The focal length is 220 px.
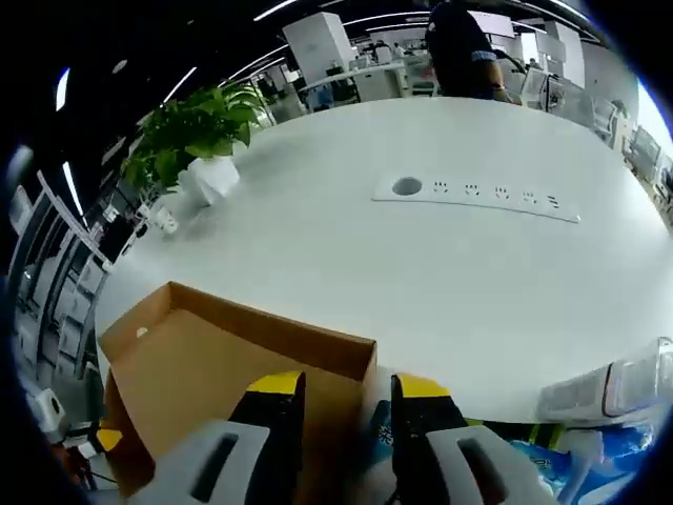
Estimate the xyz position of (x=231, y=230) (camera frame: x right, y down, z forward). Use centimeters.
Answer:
(-20.5, -7.2, 35.2)

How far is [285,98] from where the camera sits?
403.8 centimetres

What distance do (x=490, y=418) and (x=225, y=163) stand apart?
63.3 cm

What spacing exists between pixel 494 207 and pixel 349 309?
0.21 m

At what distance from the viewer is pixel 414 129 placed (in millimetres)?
394

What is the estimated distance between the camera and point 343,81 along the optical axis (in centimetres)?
280.4

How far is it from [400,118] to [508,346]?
555 mm

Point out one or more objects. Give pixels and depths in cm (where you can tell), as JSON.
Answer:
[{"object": "socket strip", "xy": [478, 195], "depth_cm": 23.6}, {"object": "blue-printed packaging", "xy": [547, 458]}]

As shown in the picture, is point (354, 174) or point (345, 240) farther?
point (354, 174)

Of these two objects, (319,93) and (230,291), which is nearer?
(230,291)

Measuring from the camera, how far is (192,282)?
0.31 meters

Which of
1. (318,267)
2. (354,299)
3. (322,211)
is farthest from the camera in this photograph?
(322,211)

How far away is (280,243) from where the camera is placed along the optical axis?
0.938ft

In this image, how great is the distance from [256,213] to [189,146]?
20.3cm

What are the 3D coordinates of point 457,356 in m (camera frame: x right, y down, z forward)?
(0.086, 0.066, 0.149)

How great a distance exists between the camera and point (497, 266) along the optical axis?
178mm

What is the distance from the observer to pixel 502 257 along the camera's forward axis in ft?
0.60

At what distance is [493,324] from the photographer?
0.15m
